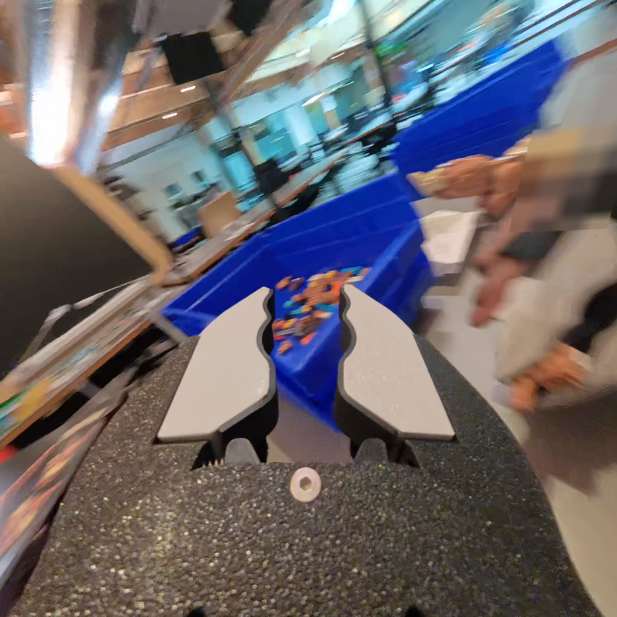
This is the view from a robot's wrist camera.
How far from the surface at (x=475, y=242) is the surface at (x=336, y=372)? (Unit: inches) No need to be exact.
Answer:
~11 inches
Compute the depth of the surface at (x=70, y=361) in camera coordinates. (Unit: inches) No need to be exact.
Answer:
Depth: 61 inches.
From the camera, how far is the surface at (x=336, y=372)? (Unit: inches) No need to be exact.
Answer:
8 inches, roughly.
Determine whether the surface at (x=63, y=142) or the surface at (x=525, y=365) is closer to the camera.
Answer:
The closer one is the surface at (x=525, y=365).
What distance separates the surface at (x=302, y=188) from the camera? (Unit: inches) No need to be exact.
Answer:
Maybe 90 inches.
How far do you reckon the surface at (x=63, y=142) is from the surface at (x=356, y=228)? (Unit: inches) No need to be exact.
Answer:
Just about 239 inches.
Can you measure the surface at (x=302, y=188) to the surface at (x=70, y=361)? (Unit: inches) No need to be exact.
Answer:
Around 82 inches, point to point.
